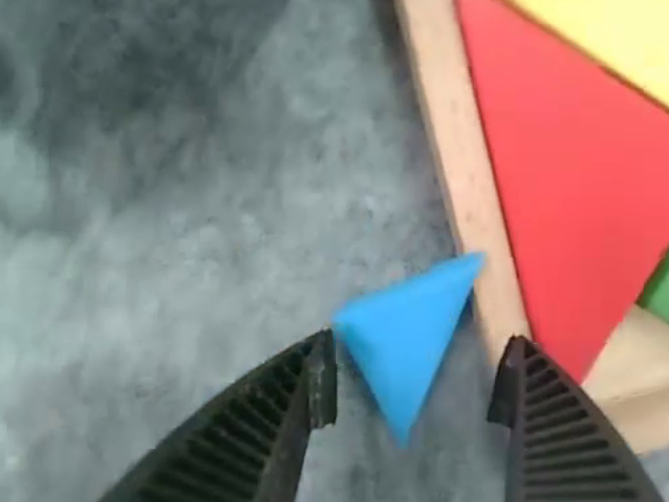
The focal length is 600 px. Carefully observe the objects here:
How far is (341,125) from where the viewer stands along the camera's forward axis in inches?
5.16

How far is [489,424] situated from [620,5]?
0.099 metres

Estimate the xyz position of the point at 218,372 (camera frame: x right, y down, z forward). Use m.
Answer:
(-0.027, 0.028, 0.140)

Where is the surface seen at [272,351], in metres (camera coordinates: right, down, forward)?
(-0.014, 0.023, 0.140)

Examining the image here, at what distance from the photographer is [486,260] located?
0.130 m

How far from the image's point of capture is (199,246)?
0.441ft

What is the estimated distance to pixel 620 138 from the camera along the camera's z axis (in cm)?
12.6

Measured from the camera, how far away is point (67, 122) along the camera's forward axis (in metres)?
0.127

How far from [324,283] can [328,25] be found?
2.19 inches

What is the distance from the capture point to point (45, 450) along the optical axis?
141 millimetres

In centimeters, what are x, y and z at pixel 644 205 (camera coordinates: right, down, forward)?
(6.8, -1.0, 12.9)

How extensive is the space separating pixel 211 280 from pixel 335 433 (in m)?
0.047

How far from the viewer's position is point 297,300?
13.8 centimetres

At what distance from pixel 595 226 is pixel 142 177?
0.322 ft

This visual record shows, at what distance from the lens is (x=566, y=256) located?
0.429ft

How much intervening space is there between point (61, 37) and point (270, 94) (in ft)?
0.139

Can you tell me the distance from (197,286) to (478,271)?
6.2 centimetres

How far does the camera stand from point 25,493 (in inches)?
5.63
